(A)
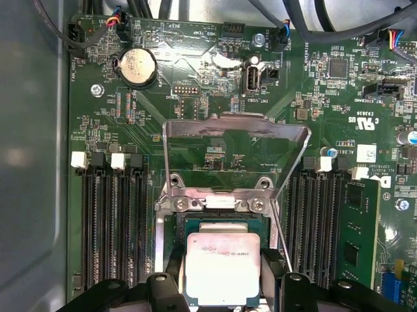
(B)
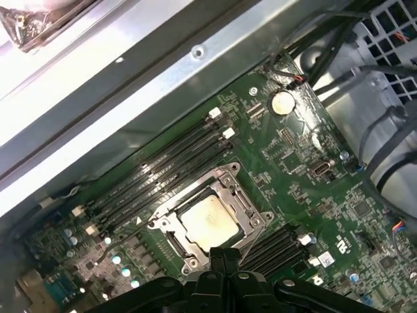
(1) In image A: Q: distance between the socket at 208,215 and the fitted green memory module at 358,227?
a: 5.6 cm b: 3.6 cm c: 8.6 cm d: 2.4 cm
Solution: c
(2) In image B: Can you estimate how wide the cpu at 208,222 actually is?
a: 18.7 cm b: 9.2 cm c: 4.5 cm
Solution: c
